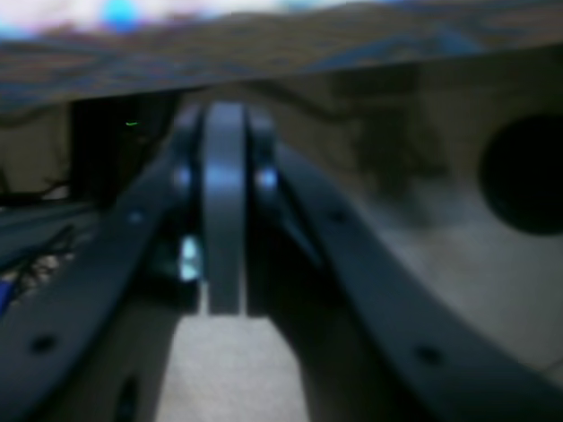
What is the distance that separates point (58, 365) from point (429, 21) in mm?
178

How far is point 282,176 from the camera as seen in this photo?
0.312 ft

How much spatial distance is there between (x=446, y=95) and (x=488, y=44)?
0.65 metres

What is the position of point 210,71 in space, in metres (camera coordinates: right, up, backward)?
(-0.031, 0.061, -0.208)

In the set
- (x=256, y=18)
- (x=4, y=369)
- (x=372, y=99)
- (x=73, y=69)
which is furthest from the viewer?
(x=372, y=99)

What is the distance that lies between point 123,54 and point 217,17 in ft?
0.14

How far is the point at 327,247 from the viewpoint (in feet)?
0.25

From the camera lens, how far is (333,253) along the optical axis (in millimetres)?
76

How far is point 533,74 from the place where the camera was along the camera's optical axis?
0.82m

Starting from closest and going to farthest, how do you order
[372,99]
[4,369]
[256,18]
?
[4,369]
[256,18]
[372,99]

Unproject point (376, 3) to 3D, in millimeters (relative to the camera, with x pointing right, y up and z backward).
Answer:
(33, 72, -168)

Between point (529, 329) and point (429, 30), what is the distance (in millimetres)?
803

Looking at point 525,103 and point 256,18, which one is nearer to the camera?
point 256,18

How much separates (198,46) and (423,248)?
0.72 metres

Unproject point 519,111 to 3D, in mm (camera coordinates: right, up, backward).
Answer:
(383, 164, -829)

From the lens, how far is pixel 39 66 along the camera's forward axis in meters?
0.19

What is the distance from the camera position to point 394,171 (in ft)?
2.69

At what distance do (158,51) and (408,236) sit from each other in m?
0.71

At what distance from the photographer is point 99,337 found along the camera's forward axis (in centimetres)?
5.9

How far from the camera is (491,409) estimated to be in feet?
0.17

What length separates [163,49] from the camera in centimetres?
18.3

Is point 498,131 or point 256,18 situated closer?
point 256,18

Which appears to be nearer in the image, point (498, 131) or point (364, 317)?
point (364, 317)
